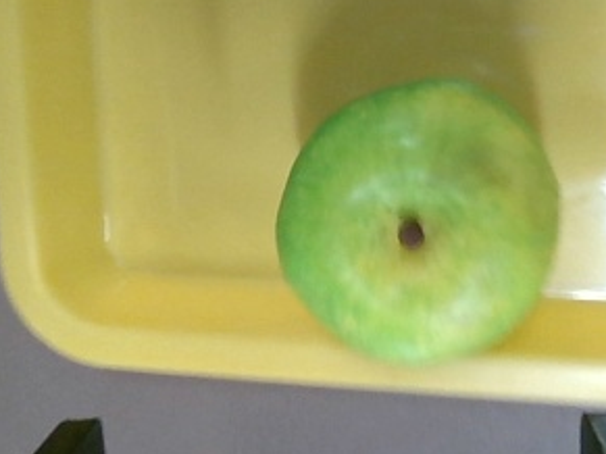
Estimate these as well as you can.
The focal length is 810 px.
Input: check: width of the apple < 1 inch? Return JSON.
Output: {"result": false}
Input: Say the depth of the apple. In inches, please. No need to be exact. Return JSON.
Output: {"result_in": 8}
